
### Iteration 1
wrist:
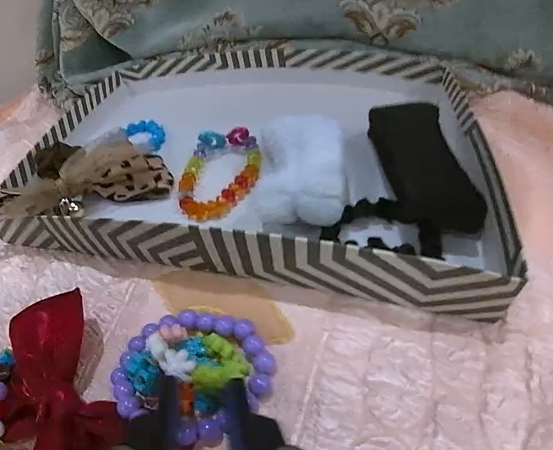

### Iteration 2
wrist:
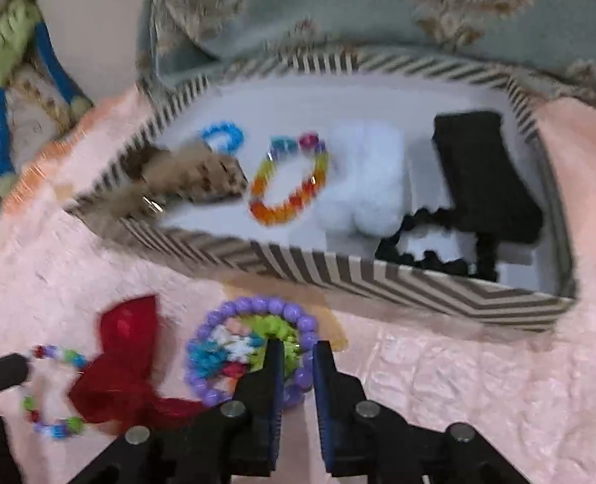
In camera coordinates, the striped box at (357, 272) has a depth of 5 inches.
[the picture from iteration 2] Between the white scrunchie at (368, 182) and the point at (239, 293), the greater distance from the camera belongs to the point at (239, 293).
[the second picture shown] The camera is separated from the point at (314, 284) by 6 inches.
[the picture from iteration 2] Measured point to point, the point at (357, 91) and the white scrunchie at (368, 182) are 7 inches apart.
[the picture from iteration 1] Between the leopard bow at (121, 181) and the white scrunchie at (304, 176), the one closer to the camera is the white scrunchie.
